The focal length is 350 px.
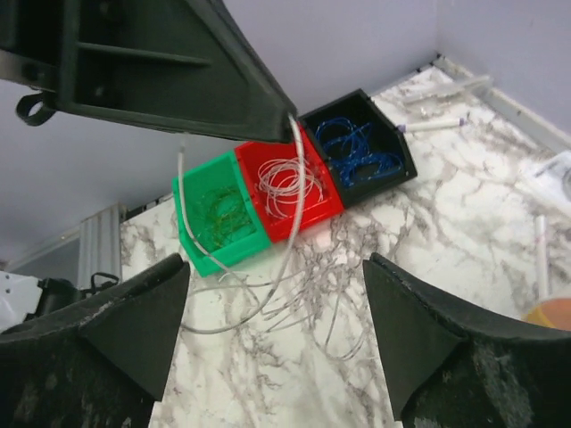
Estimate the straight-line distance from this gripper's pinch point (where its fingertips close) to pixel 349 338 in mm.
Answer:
337

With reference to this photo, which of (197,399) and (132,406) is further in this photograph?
(197,399)

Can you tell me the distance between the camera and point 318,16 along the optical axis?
60.2 centimetres

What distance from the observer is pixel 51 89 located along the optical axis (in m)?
0.13

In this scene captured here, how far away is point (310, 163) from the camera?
59.4cm

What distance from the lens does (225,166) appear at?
0.60 m

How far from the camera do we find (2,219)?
68.3cm

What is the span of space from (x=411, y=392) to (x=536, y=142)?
1.893ft

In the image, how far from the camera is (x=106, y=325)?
0.272 feet

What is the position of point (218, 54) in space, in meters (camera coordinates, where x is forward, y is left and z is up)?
(0.115, 0.023, 0.054)

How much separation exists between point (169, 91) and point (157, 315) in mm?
78

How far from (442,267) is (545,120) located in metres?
0.30

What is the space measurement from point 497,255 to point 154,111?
1.509ft

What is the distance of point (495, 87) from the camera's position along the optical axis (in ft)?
1.99

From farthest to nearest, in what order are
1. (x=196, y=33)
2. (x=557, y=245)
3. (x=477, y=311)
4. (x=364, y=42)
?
1. (x=364, y=42)
2. (x=557, y=245)
3. (x=196, y=33)
4. (x=477, y=311)

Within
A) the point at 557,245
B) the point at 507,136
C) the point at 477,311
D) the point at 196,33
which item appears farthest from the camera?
the point at 507,136

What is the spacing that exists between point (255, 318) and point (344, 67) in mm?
506

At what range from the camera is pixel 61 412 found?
0.223ft

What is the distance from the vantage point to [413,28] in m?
0.68

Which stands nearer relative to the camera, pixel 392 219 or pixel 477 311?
pixel 477 311

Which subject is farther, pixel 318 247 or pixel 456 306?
pixel 318 247

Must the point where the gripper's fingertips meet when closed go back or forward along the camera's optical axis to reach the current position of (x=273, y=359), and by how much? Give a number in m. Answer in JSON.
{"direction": "forward", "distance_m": 0.311}

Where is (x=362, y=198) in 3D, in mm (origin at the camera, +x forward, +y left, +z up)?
(526, -112, 27)

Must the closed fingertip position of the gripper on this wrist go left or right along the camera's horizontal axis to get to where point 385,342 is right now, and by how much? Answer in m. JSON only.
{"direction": "right", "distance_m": 0.037}

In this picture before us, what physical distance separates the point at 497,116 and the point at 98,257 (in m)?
0.76

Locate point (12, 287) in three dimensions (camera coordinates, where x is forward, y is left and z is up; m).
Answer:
(0.422, 0.338, -0.087)

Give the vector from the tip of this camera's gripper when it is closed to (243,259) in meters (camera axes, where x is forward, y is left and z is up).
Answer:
(0.416, 0.067, -0.050)
